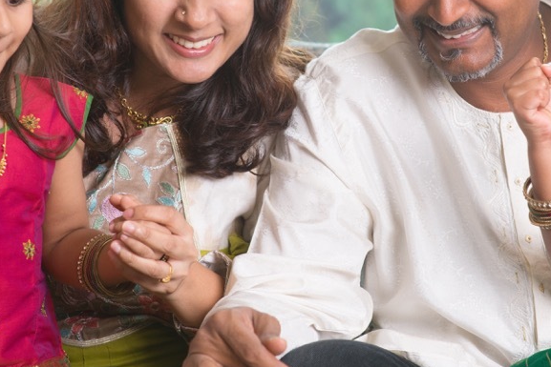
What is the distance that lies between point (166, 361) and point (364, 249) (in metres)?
0.39

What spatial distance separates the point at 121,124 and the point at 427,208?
1.82ft

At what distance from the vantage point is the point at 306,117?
6.94 feet

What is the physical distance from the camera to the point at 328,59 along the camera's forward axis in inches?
85.7

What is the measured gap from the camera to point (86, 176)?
84.0 inches

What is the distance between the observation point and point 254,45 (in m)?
2.16

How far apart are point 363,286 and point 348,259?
0.15 meters

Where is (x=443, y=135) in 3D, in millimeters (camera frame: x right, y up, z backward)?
(291, 82, -2065)

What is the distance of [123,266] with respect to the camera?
69.2 inches

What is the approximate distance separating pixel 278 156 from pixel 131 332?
39 cm

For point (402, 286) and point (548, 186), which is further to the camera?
point (402, 286)

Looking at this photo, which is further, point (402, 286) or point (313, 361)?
point (402, 286)

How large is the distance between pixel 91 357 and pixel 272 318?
0.75 metres

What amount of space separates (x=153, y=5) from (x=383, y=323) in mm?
663

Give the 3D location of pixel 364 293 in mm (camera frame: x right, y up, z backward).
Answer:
(149, -184, -2023)

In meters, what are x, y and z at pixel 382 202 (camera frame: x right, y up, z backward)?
(0.19, -0.03, -2.09)

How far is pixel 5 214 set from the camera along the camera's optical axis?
182 centimetres

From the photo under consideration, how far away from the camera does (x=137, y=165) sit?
6.93 ft

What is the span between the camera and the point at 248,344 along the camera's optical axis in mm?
1363

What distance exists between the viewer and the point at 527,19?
1.97 metres

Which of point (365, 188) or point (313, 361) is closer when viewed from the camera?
point (313, 361)
